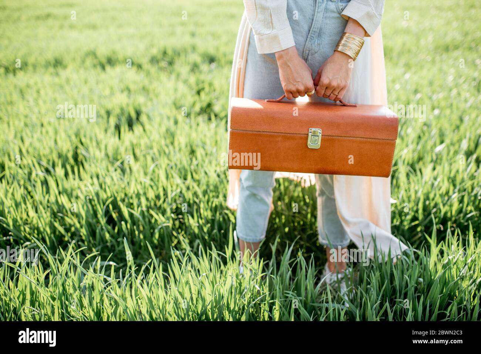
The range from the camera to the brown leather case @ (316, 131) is 4 ft.
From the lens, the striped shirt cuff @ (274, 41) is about 4 ft away.
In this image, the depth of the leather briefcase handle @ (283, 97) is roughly 5 ft.
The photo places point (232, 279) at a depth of 4 ft.
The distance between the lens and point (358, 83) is 5 ft.
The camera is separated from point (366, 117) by 4 ft.
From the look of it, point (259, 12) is 4 ft from the camera.
